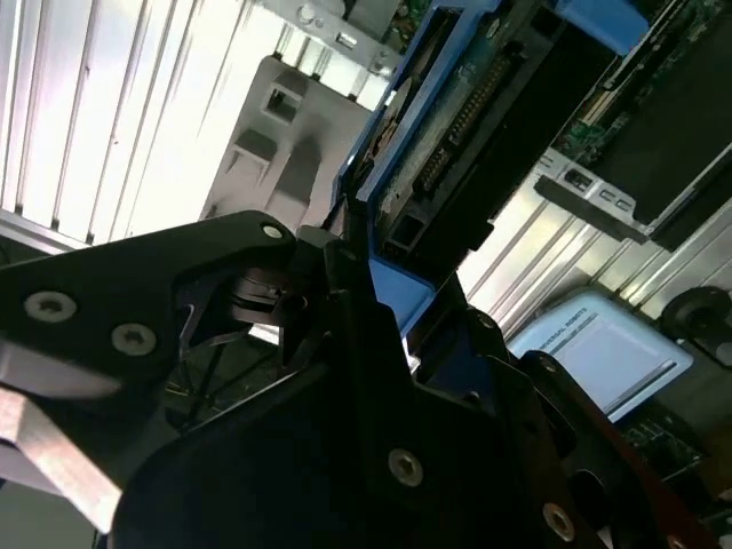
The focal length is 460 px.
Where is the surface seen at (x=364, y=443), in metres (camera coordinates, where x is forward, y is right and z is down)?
(0.067, 0.000, 0.025)

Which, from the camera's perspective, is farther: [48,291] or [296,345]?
[296,345]

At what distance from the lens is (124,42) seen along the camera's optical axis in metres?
0.417

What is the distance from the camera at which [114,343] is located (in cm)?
6.7

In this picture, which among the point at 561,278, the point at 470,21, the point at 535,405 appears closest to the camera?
the point at 535,405

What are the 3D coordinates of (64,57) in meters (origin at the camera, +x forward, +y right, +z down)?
(0.425, -0.285, -0.203)

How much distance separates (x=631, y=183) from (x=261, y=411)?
1.328ft

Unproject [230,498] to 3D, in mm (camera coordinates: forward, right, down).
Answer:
(59, -18, 30)

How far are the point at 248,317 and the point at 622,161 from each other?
0.421 meters

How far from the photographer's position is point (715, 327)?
54.3cm

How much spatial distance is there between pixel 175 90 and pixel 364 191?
1.191ft

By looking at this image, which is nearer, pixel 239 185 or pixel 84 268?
pixel 84 268

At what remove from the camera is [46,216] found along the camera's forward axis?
1.691 feet

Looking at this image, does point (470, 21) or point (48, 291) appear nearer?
point (48, 291)

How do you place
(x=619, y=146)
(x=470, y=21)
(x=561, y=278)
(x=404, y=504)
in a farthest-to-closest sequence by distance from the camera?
(x=561, y=278) > (x=619, y=146) > (x=470, y=21) > (x=404, y=504)

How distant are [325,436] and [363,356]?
1.6 cm

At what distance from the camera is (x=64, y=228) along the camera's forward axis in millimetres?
523

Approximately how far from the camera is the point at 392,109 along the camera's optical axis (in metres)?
0.189

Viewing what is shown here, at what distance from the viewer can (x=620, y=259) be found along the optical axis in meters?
0.540

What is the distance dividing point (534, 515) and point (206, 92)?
1.525ft

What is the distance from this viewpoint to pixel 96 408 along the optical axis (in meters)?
0.065

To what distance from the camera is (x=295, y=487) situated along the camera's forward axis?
64mm
